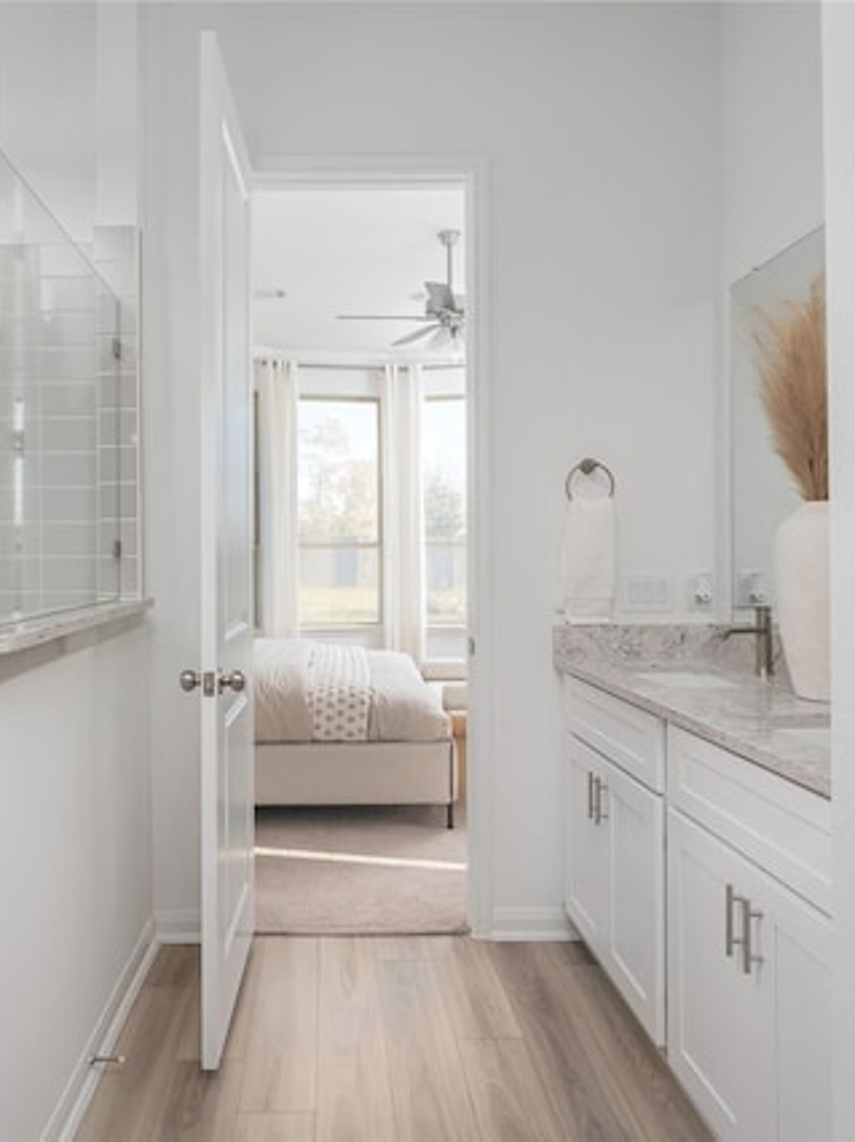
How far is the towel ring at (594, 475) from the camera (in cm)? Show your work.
Edge pixels: (564, 480), (615, 480)
Actual size ≈ 16.6 cm
Apparent size = 615 - 564 = 51 px
Focal length ≈ 860 px
Distance from the camera = focal length × actual size / apparent size = 860 × 16.6 / 51 = 279.9 cm
